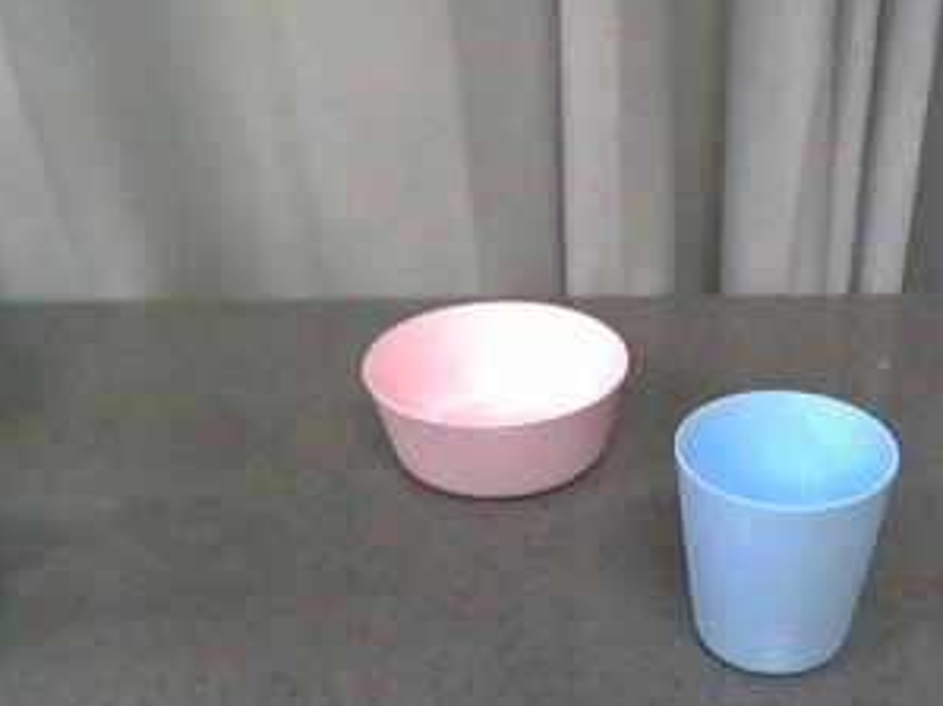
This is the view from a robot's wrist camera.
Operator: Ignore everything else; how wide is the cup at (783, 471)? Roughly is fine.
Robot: Just about 7 cm.
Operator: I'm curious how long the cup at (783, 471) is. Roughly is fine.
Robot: I'd say 10 cm.
